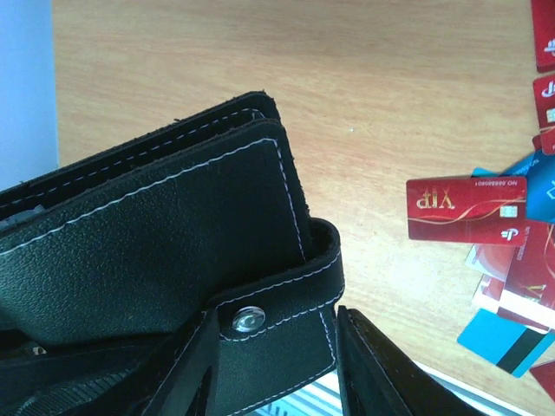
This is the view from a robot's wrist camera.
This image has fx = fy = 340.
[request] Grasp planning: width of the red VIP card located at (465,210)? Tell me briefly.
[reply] 2.1in wide.
